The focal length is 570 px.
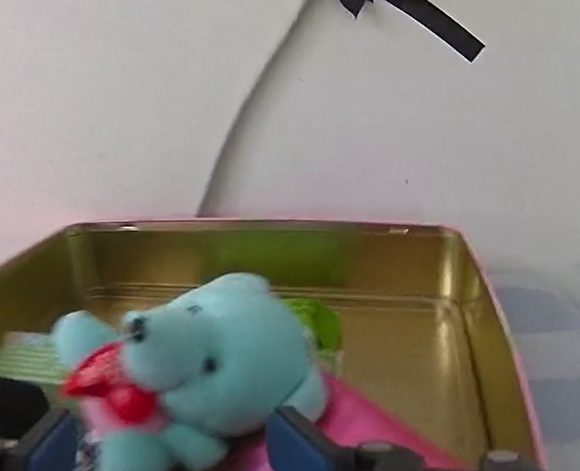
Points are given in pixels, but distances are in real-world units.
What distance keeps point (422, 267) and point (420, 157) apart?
0.087 meters

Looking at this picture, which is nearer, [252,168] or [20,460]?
[20,460]

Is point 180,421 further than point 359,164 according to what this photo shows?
No

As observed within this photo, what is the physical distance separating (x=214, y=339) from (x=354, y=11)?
0.270 meters

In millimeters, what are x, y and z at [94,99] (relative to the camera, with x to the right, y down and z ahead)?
(-140, -102, 399)

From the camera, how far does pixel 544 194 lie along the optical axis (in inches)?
17.17

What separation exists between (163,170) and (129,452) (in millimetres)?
261

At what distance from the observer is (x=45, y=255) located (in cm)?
38.8

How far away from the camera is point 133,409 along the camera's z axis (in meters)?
0.208

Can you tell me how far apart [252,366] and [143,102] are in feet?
0.829

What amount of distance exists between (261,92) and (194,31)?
0.212ft

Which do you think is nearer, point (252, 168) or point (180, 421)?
point (180, 421)

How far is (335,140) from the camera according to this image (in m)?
0.425

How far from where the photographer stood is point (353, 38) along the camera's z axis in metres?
0.396

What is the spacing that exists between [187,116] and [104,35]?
0.084 meters

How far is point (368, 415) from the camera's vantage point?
22.3cm

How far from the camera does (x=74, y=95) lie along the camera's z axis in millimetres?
397

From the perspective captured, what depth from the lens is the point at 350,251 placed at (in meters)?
0.401

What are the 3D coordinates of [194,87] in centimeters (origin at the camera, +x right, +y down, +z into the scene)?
(-6.5, -10.7, 40.1)

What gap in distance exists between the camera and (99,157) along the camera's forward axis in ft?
1.372

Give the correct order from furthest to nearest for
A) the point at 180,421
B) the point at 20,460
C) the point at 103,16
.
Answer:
the point at 103,16 > the point at 180,421 > the point at 20,460

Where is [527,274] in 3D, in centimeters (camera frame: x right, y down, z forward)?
(20.4, 2.9, 46.4)

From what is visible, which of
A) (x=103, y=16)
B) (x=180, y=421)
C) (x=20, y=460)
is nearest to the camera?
(x=20, y=460)
